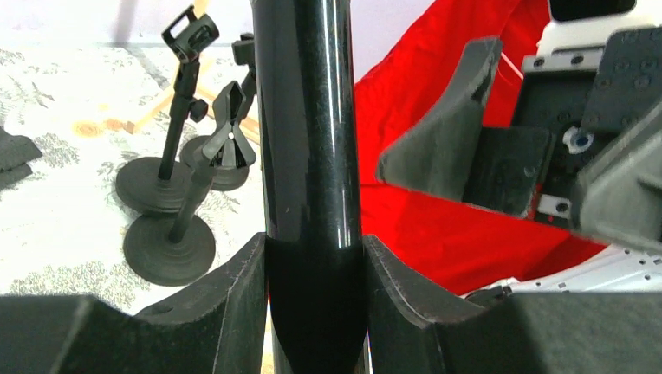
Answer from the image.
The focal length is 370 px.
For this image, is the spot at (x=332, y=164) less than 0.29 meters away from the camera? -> yes
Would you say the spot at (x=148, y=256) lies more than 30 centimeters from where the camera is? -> yes
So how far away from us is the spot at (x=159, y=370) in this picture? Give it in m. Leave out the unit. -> 0.048
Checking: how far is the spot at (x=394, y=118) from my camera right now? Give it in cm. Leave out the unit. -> 65.9
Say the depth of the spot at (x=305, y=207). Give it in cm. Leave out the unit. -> 12.0
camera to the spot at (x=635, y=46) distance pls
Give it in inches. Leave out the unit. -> 6.8
